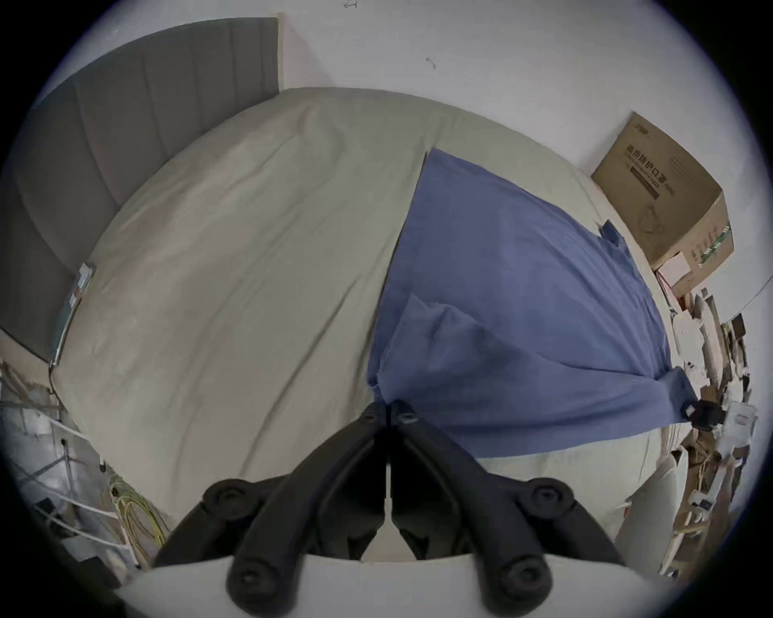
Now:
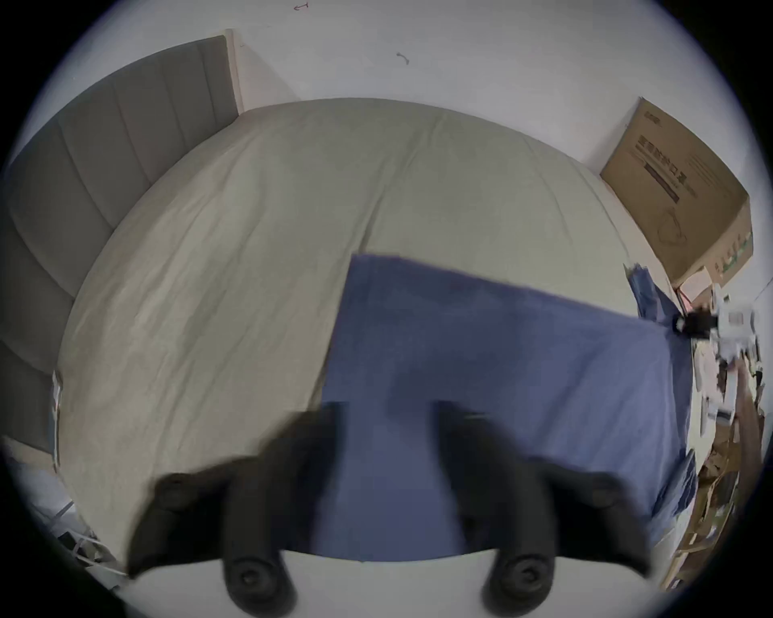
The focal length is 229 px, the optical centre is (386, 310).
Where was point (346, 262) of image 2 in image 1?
[414, 176]
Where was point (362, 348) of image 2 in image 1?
[431, 212]
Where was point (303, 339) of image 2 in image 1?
[393, 203]
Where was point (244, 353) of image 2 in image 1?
[349, 206]
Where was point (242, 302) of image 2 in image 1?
[343, 183]
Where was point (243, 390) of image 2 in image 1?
[350, 223]
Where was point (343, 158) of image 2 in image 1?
[395, 127]
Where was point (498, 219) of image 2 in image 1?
[504, 177]
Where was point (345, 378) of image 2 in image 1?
[423, 223]
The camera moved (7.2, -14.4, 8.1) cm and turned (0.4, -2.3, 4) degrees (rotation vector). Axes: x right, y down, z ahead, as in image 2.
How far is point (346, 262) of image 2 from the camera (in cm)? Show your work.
In image 1: (414, 176)
Lens distortion: too large to triangulate
Estimated depth ≈ 20.3 cm
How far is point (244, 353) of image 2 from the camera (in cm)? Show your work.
In image 1: (349, 206)
Lens distortion: too large to triangulate
Estimated depth ≈ 15.6 cm
